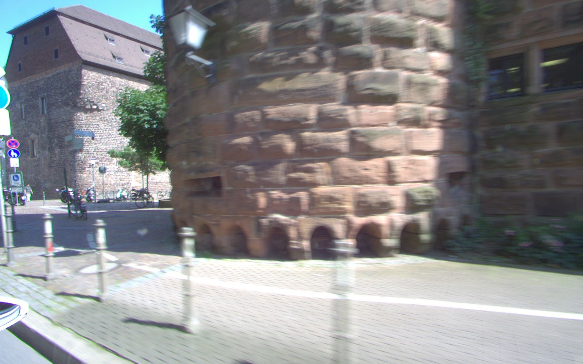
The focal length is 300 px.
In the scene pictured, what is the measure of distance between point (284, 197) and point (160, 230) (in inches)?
194

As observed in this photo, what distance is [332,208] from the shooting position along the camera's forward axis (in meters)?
4.53

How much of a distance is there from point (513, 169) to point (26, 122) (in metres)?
49.2

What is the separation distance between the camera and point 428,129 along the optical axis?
4.79m

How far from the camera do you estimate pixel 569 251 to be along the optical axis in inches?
175

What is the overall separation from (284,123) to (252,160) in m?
0.77

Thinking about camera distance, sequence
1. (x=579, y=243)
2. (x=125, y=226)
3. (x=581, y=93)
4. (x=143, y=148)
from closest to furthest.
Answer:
(x=579, y=243)
(x=581, y=93)
(x=125, y=226)
(x=143, y=148)

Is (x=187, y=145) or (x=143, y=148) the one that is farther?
(x=143, y=148)

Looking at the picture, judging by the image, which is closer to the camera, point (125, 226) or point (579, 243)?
point (579, 243)

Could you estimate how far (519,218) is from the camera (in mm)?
5638

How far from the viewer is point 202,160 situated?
17.4 feet

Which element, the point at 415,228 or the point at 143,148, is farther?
the point at 143,148

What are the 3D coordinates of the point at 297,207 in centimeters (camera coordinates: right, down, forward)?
(9, 29, 462)

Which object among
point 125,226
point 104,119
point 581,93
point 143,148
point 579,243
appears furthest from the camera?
point 104,119

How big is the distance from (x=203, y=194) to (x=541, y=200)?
6.23m

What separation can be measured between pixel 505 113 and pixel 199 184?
5.94m

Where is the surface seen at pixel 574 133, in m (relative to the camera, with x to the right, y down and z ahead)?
(4.84, -0.88, 5.11)

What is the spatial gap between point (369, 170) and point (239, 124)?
7.13 ft

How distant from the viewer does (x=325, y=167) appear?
453 centimetres

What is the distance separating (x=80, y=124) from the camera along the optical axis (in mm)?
32754

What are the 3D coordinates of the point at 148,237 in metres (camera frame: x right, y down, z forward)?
(-3.44, 1.15, 7.13)

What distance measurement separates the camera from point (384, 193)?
181 inches

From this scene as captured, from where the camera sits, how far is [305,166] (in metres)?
4.53
